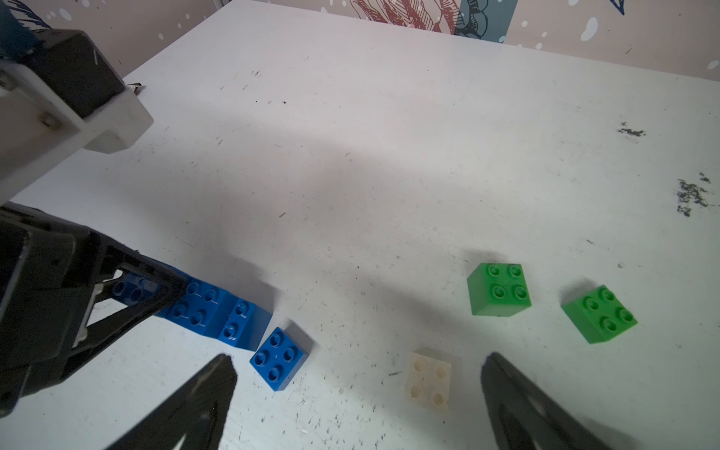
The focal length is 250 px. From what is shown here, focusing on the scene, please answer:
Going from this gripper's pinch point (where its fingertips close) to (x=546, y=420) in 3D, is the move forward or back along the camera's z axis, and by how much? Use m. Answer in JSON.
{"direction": "back", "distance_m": 0.030}

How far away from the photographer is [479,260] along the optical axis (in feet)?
0.815

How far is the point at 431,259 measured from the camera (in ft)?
0.828

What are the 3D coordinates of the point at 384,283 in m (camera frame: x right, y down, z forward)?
(0.025, 0.055, 0.244)

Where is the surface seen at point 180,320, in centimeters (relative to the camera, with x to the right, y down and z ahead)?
(-13.0, 6.7, 18.5)

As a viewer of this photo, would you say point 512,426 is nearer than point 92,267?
Yes

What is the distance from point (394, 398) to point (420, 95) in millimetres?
357

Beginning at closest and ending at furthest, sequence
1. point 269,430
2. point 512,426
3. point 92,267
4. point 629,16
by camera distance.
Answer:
1. point 512,426
2. point 92,267
3. point 269,430
4. point 629,16

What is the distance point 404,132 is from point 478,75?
16.3 centimetres

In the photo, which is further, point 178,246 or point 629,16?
point 629,16

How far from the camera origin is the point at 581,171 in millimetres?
290

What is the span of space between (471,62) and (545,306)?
35.9 cm

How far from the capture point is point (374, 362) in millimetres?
213

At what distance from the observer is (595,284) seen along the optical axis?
23.0 cm

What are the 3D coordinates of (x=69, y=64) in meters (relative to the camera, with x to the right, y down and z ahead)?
(-0.128, -0.065, 0.112)

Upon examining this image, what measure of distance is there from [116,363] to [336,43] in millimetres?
514

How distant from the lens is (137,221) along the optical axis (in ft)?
0.984

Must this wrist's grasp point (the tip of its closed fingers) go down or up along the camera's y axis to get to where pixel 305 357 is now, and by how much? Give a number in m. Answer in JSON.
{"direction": "down", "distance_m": 0.053}

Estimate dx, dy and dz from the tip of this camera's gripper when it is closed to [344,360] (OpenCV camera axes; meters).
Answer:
(-0.012, 0.059, 0.120)

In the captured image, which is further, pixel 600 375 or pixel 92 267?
pixel 600 375

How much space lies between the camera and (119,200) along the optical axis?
317 millimetres

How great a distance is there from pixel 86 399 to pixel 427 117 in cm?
44.9

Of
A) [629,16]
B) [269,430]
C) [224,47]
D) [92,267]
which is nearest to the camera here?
[92,267]

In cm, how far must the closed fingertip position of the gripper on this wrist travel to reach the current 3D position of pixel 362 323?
13.7

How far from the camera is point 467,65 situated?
1.319ft

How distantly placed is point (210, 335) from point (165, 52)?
1.825ft

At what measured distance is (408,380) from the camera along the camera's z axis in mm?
186
